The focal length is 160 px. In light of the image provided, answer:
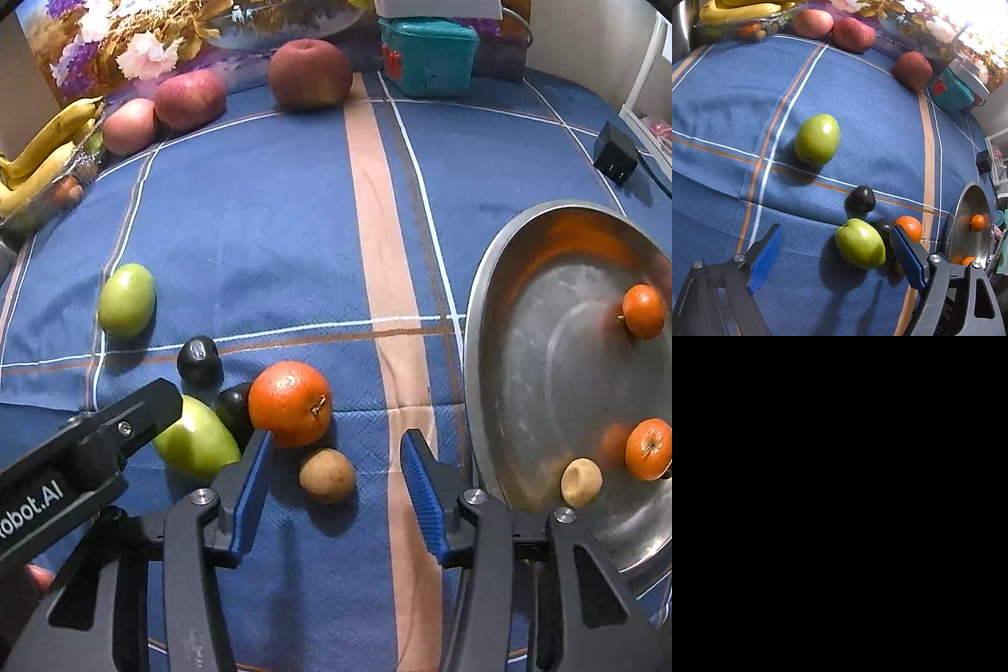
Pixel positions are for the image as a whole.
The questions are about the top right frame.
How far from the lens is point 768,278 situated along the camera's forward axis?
0.348ft

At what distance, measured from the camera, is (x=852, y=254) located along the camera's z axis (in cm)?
11.5

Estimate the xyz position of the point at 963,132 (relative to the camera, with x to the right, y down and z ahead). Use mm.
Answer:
(326, -103, 319)

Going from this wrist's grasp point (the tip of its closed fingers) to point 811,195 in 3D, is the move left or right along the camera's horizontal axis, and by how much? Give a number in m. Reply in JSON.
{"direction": "left", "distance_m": 0.023}

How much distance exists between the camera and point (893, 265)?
151 mm

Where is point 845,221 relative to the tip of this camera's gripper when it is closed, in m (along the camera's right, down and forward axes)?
(0.009, 0.005, 0.020)

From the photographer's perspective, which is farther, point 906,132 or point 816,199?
point 906,132

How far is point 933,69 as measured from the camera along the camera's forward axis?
0.281 meters

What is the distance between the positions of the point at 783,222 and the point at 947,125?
0.352m

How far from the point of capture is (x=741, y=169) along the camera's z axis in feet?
0.413

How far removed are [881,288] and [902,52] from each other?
0.427m

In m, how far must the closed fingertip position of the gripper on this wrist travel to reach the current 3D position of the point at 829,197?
0.029

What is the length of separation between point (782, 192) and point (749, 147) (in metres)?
0.056

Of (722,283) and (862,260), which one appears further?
(862,260)

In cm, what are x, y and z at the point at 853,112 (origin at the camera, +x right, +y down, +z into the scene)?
(1.6, -7.0, 18.9)

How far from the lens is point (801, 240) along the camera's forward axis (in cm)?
12.8

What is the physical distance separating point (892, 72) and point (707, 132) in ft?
1.030

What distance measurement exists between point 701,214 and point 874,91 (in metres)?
0.263

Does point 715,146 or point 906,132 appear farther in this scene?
point 906,132

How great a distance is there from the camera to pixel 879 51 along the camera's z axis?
0.914ft

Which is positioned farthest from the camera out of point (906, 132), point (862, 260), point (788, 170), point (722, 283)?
point (906, 132)

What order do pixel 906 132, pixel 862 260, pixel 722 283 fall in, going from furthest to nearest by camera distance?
pixel 906 132 > pixel 862 260 > pixel 722 283

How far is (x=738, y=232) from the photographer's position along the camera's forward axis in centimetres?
10.9

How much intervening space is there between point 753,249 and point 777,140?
10.6cm

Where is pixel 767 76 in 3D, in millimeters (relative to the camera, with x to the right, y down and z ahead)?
(-90, -119, 163)

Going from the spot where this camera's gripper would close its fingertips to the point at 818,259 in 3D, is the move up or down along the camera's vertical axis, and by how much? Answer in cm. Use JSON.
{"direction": "down", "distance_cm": 3.8}

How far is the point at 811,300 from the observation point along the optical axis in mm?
111
